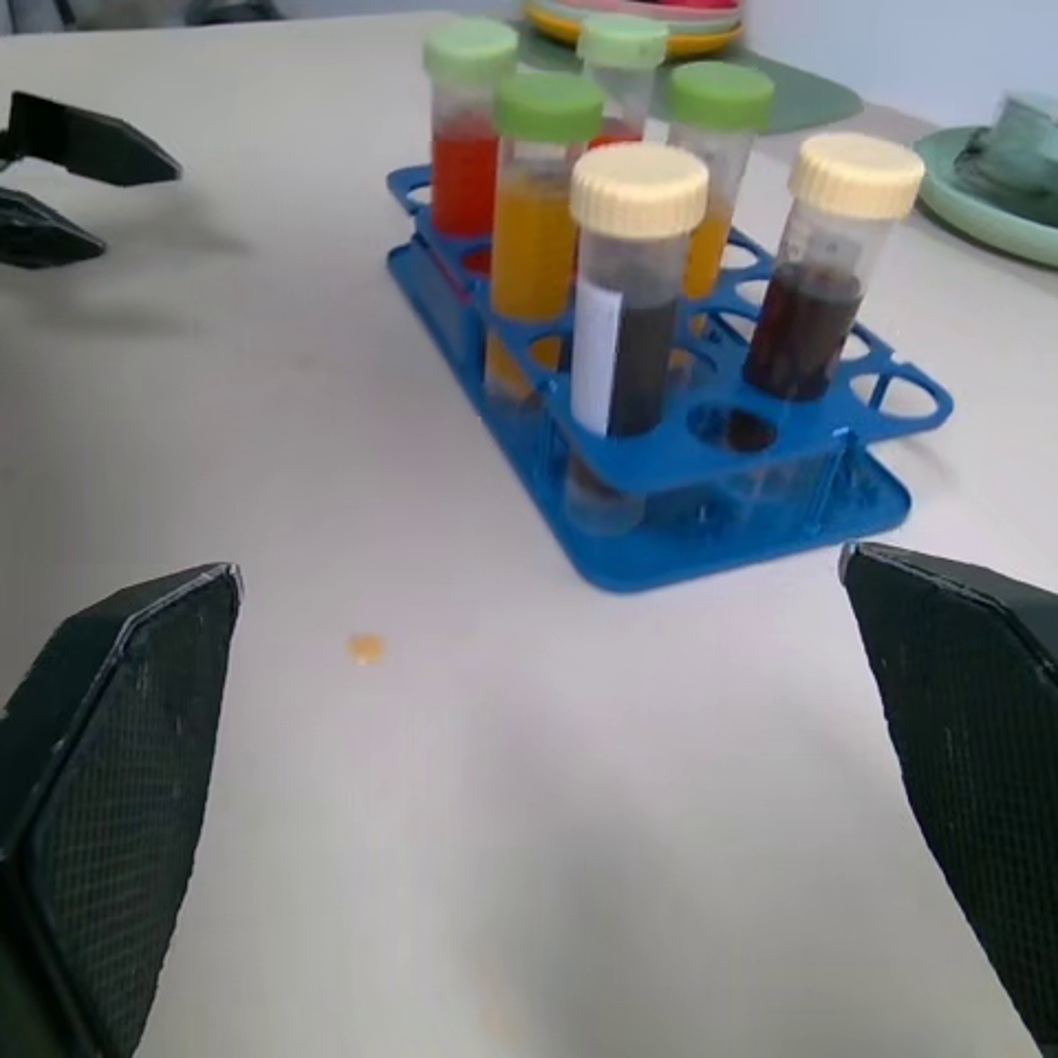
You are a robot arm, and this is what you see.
Suppose the image is cut in two down the middle and only the right piece is saved. Is the green cap @ [724, 98] in the saved piece? Return JSON.

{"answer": "yes"}

Which direction, left or right, would a camera pan that heads toward the green cap @ [724, 98]? Return JSON.

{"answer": "right"}

